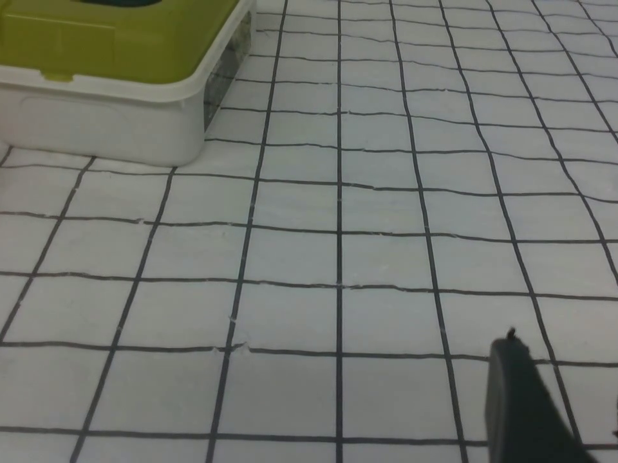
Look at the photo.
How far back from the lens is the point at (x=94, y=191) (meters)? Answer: Its depth is about 0.441 meters.
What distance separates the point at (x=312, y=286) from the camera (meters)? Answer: The point at (x=312, y=286) sits about 0.367 meters away.
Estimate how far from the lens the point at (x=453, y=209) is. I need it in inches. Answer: Somewhere near 16.7 inches.
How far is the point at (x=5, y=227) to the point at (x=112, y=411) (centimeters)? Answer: Just about 17.7 centimeters.
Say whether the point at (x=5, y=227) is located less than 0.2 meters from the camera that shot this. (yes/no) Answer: No
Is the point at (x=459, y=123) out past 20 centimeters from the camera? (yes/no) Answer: Yes
